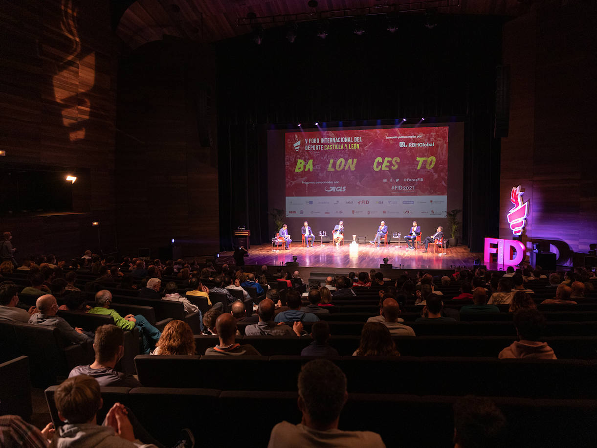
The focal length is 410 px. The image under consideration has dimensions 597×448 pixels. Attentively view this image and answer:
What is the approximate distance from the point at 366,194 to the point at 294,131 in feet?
12.3

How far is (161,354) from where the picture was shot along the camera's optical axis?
2754 mm

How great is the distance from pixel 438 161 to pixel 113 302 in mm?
12505

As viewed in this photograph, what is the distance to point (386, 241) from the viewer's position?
15.6m

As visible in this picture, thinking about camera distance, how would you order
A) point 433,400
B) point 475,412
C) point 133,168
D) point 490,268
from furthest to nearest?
1. point 133,168
2. point 490,268
3. point 433,400
4. point 475,412

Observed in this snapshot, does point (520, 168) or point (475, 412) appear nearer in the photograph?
point (475, 412)

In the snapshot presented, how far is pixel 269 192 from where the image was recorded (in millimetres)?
16612

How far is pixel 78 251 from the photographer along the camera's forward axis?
12.1 m

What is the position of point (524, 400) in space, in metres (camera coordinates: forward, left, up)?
(1.62, -0.91, -0.71)

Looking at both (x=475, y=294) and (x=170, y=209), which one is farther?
(x=170, y=209)

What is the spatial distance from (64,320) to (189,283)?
8.08ft

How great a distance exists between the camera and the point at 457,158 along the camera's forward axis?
14.6m

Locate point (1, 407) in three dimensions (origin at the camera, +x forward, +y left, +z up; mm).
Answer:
(2696, 1904, -1176)

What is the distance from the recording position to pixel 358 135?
15.3m

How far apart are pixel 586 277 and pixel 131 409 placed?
6.45 meters

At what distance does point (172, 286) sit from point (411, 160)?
458 inches

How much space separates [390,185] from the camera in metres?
15.3

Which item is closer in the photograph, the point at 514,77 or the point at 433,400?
the point at 433,400

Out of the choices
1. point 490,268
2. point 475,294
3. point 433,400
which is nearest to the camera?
point 433,400

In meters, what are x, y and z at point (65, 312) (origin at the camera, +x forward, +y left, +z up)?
(4.09, 2.28, -0.87)

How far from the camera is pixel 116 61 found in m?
13.3

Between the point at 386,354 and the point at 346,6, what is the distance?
12446 millimetres

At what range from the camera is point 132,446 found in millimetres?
1479
